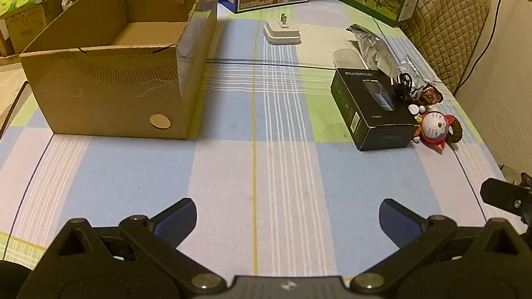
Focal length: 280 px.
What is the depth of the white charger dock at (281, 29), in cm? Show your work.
Actual size ~ 6.6 cm
Endpoints: (263, 29), (298, 29)
Size in the image = 298 - 263 = 35 px
Depth = focal length * actual size / size in the image = 280 * 6.6 / 35 = 52.8 cm
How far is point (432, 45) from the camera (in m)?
0.88
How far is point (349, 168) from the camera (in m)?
0.33
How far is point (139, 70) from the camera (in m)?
0.24
